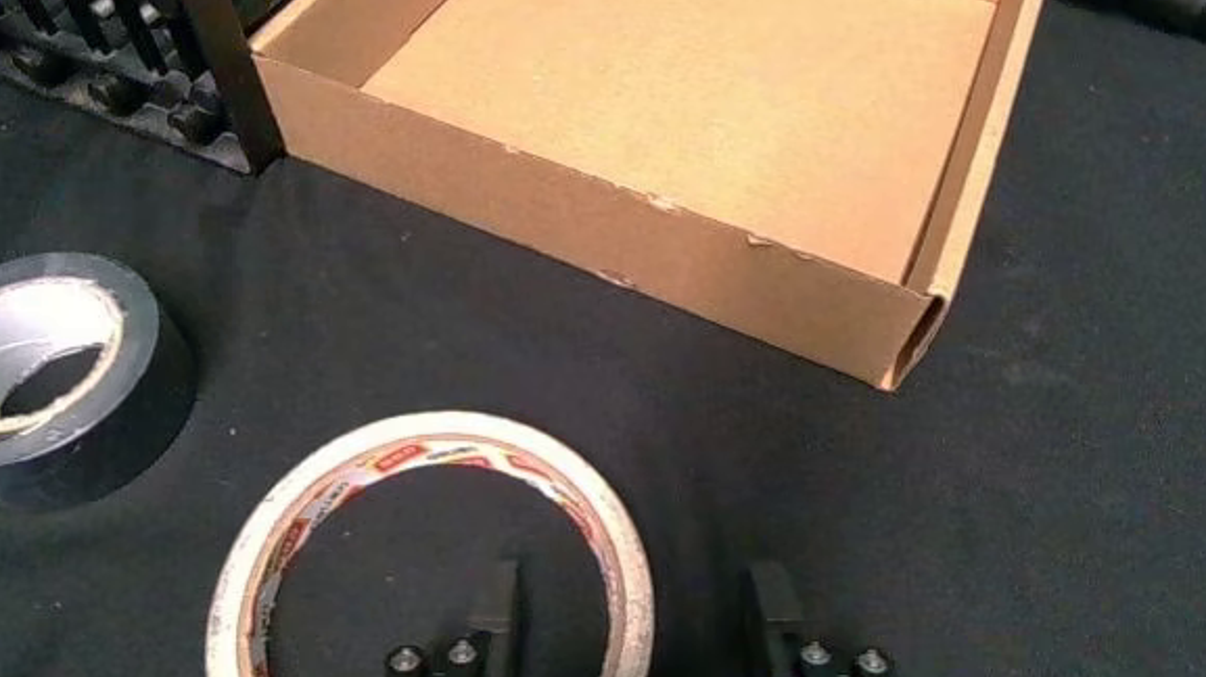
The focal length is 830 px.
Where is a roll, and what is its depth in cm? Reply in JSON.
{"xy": [21, 318], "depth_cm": 19.8}
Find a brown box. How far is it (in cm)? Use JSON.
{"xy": [709, 67], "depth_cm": 28.9}
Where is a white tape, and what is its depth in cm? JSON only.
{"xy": [402, 444], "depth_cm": 19.7}
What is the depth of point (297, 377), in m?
0.214
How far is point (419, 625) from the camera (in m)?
0.179
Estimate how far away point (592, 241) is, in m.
0.223
